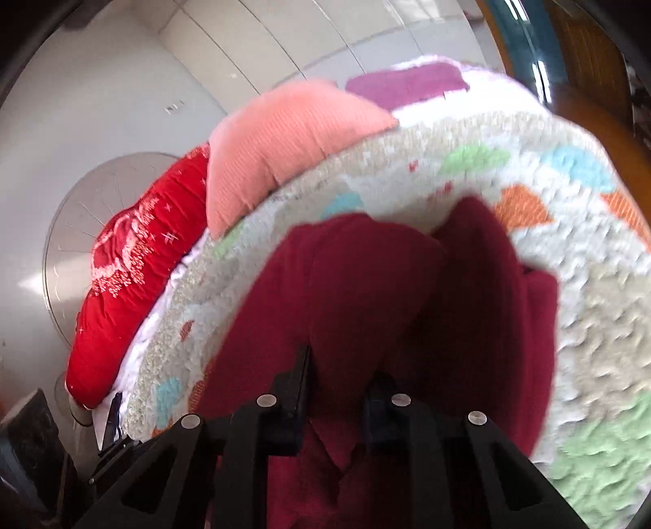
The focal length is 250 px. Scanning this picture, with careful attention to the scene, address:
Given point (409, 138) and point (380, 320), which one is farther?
point (409, 138)

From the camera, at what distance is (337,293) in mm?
127

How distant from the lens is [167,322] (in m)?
0.418

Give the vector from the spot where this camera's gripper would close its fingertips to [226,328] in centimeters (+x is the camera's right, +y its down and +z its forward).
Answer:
(-12.7, 1.5, 16.9)

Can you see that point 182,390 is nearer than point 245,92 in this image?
Yes

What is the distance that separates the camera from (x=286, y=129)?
363mm

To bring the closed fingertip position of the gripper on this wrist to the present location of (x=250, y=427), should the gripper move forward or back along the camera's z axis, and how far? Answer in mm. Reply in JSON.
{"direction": "back", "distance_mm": 66}

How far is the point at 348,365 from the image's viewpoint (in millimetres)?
107

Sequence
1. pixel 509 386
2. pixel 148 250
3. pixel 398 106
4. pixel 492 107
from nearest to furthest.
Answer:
pixel 509 386
pixel 492 107
pixel 398 106
pixel 148 250

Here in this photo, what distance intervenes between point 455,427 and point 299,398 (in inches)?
2.14

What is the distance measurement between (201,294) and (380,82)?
0.693 metres

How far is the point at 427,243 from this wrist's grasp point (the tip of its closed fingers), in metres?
0.084

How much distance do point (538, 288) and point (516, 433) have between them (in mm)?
86

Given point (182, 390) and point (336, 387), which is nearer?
point (336, 387)

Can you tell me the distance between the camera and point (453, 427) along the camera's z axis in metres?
0.065

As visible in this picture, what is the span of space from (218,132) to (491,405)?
69.1 cm

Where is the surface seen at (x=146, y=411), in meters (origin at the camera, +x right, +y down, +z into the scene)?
(-0.302, 0.207, 0.304)

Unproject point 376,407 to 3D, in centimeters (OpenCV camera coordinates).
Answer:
(1.7, 4.0, 7.7)

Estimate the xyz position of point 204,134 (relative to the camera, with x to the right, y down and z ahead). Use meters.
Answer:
(-1.004, -1.261, 1.612)

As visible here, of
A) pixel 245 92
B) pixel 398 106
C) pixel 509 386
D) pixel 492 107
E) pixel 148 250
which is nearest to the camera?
pixel 509 386

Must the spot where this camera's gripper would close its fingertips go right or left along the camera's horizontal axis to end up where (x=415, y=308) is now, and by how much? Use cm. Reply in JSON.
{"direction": "right", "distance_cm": 4.3}

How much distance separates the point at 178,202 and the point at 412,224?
586mm

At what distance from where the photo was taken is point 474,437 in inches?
2.20

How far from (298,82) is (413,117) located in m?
0.264

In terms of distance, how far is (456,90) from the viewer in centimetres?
35.2

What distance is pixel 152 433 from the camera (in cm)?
26.0

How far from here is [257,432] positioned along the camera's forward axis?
2.45 inches
